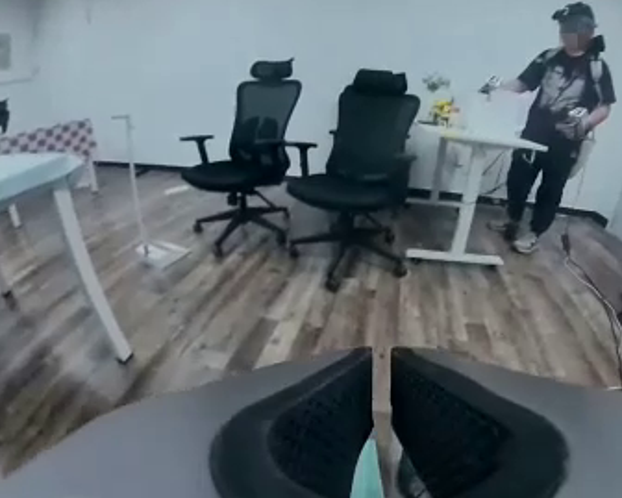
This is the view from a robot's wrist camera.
Distance of point (532, 236) from the lens? 5.0 ft
Which is the more distant of point (609, 136) and point (161, 339)? point (609, 136)
Could you estimate how far point (604, 267) is from the camera? 4.3 ft
